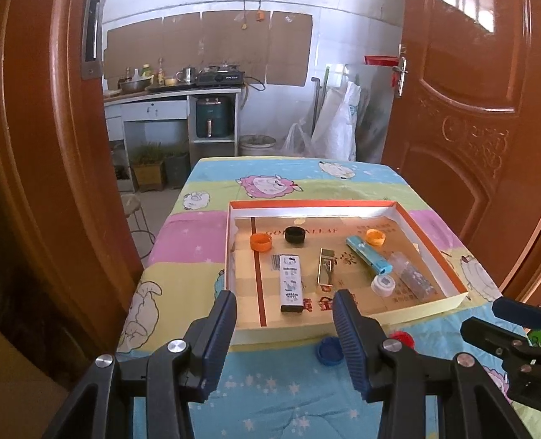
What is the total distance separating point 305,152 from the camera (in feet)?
4.633

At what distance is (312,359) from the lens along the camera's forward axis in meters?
0.222

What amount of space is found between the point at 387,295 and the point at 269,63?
2054 mm

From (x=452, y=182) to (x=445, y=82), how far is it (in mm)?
360

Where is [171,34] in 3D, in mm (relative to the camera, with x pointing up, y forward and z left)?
(1530, 1591, 838)

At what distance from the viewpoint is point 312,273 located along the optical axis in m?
0.317

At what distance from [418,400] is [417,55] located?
3.739 feet

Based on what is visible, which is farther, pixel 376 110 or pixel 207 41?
pixel 207 41

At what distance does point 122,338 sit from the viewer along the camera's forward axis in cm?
22.0

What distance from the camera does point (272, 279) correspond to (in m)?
0.307

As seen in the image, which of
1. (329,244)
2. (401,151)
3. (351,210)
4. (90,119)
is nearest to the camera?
(90,119)

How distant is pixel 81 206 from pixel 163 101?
156.9 centimetres

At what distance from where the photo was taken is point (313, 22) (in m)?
1.619

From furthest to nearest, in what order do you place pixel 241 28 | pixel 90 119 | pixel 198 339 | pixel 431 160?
1. pixel 241 28
2. pixel 431 160
3. pixel 90 119
4. pixel 198 339

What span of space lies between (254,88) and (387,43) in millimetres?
1264

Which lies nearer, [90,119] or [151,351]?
[90,119]

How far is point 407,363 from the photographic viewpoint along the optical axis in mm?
61

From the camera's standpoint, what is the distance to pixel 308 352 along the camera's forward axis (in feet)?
0.753

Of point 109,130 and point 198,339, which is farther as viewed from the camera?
point 109,130

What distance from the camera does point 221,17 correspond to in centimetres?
156.1

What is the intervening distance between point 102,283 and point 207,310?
121mm

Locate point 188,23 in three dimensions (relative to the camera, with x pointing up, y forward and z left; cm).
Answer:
(160.4, 155.6, 69.9)

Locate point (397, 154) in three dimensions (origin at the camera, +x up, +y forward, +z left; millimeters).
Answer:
(292, 1008, -556)
